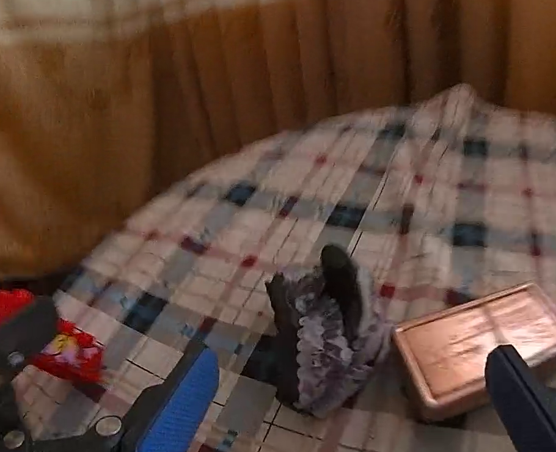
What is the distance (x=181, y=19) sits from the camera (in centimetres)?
89.4

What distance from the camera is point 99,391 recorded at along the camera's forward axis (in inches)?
6.38

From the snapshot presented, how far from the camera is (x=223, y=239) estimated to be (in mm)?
236

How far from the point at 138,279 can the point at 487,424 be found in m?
0.202

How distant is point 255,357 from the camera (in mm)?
167

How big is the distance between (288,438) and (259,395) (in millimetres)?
24

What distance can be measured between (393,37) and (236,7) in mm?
409

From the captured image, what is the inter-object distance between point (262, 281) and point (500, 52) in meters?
0.404

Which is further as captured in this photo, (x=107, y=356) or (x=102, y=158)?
(x=102, y=158)

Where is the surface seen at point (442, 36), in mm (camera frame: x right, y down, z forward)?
(215, -268, 437)

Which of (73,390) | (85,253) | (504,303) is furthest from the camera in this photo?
(85,253)

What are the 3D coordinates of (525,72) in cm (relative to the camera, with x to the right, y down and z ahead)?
(27.9, -18.8, 34.3)

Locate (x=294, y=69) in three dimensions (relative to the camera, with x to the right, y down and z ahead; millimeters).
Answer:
(23, -297, 673)

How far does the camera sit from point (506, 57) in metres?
0.363

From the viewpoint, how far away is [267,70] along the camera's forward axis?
0.726 meters

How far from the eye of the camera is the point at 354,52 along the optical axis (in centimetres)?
50.6

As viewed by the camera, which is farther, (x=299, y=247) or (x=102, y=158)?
(x=102, y=158)

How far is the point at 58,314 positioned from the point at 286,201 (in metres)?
0.163

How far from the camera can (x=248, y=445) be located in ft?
0.436

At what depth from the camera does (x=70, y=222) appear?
92.7cm

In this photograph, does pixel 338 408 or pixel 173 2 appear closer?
pixel 338 408

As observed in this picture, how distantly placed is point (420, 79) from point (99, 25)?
2.918ft

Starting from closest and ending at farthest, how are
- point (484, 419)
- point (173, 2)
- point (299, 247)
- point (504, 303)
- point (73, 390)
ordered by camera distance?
point (484, 419), point (504, 303), point (73, 390), point (299, 247), point (173, 2)
